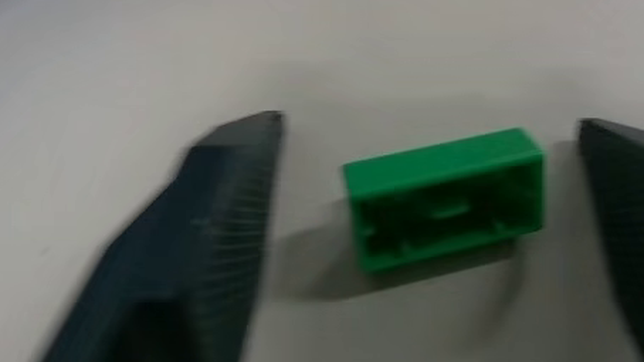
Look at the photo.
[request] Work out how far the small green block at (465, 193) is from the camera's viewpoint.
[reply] Roughly 4 inches.
